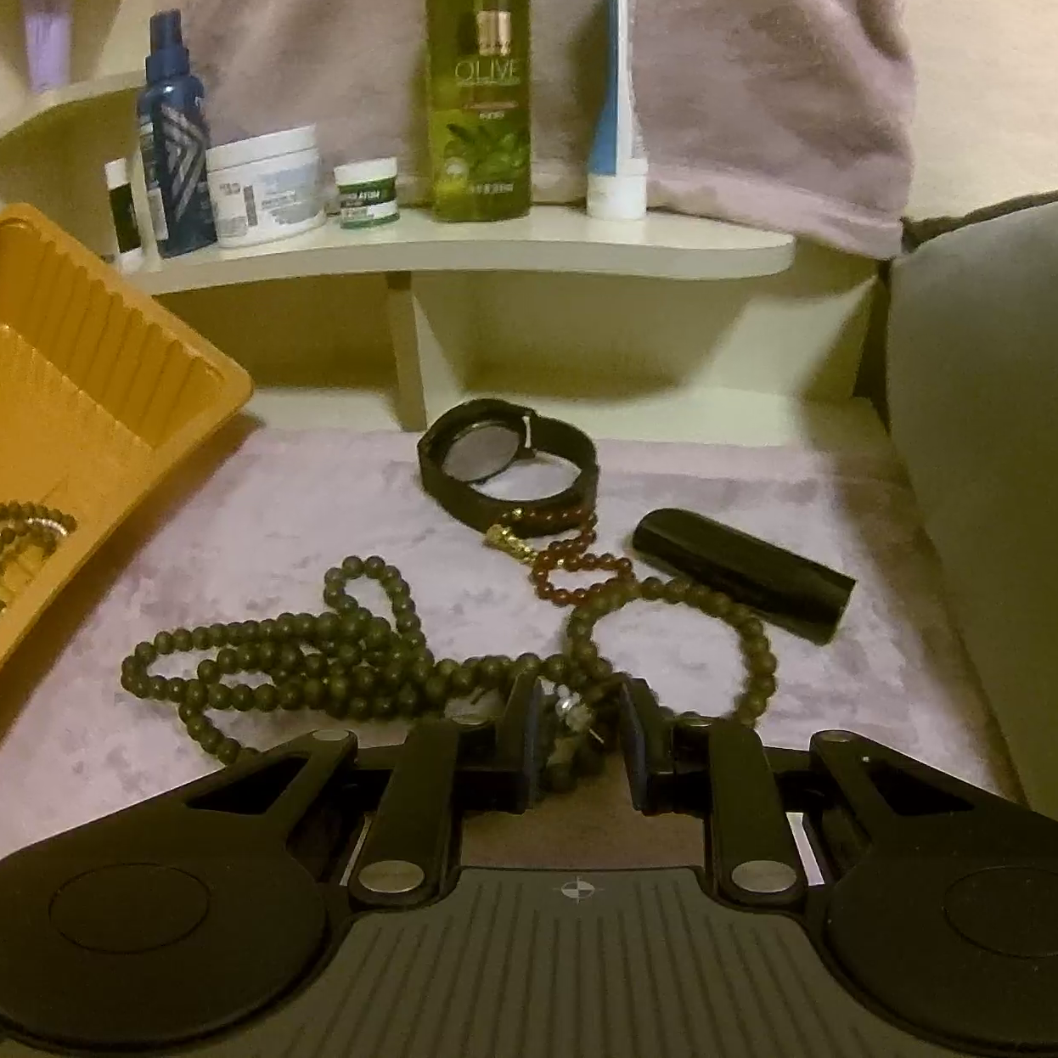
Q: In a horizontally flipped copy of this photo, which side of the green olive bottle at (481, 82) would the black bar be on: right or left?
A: Left.
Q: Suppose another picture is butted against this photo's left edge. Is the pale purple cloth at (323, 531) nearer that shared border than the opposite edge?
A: Yes.
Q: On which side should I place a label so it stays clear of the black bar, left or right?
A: Left.
